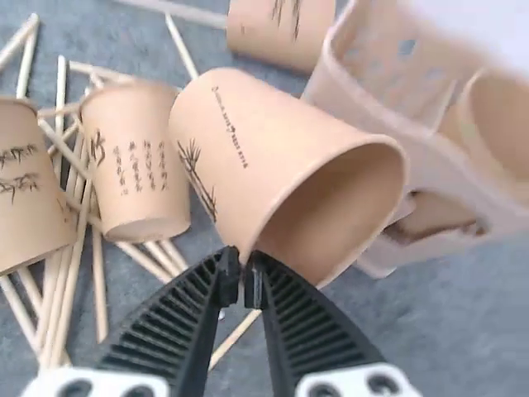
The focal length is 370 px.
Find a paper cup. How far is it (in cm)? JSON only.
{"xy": [309, 208], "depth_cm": 19.4}
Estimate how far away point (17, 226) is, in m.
0.201
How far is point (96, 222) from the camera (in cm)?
26.9
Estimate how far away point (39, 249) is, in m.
0.206
